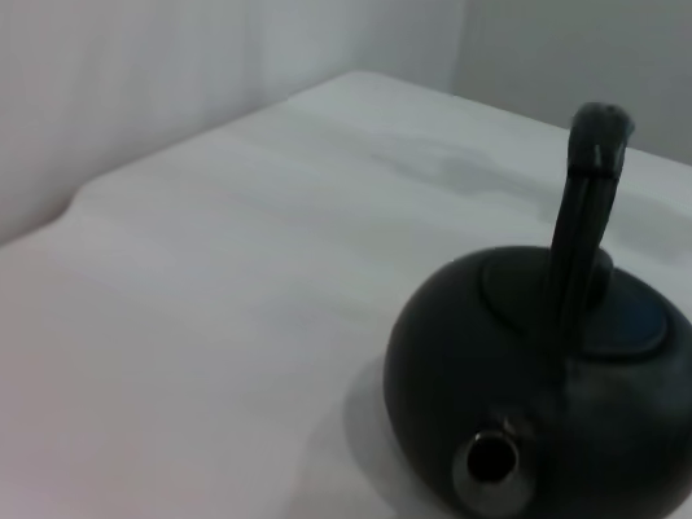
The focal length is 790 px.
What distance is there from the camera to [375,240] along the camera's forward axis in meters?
0.518

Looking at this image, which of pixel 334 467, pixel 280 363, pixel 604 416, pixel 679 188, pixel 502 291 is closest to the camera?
pixel 604 416

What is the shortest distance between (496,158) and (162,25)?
29.0cm

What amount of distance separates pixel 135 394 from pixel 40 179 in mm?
207

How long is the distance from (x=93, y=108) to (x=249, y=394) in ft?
0.835

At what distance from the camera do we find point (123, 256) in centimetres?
46.5

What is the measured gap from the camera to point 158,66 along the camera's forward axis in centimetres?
56.9

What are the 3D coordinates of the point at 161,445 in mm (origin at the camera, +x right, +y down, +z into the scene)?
(-79, 80, 342)

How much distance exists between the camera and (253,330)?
1.370ft

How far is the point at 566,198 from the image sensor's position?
0.271 metres

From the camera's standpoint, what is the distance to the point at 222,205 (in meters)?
0.535

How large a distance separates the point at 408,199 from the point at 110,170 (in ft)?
0.702

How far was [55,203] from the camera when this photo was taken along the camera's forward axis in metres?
0.530

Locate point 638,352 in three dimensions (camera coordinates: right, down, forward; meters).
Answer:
(0.107, 0.034, 0.290)

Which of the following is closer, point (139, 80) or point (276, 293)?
point (276, 293)

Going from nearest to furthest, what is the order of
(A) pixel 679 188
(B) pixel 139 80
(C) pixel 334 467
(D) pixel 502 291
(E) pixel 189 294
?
1. (D) pixel 502 291
2. (C) pixel 334 467
3. (E) pixel 189 294
4. (B) pixel 139 80
5. (A) pixel 679 188

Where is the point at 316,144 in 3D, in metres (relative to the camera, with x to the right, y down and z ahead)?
(-0.024, -0.095, 0.646)

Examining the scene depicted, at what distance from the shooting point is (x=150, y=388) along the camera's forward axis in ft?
1.218

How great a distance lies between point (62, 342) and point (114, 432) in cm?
7.0

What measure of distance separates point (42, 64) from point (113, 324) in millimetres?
175

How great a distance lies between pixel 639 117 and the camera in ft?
3.059

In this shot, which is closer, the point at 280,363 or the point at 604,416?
the point at 604,416

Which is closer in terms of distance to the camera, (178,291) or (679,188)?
(178,291)
